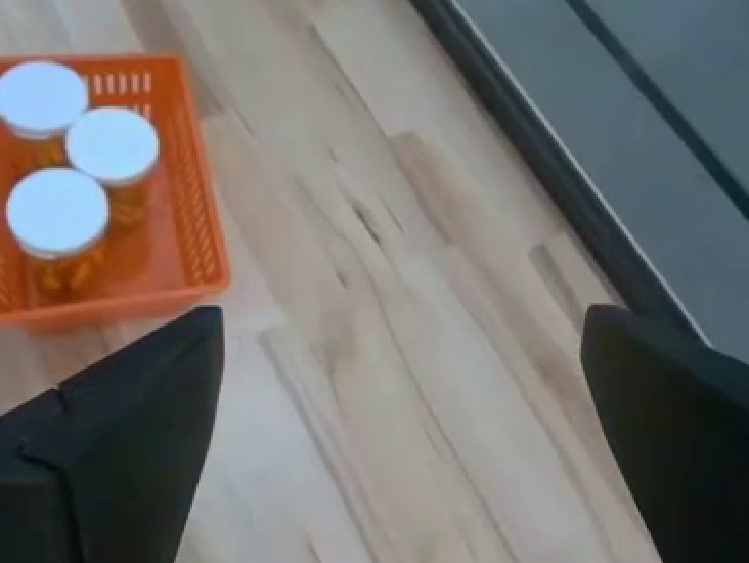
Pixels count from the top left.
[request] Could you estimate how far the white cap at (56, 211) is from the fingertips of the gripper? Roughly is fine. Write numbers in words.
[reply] Twenty-five centimetres
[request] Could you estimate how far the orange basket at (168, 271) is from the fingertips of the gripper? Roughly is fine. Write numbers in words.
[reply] Twenty-nine centimetres
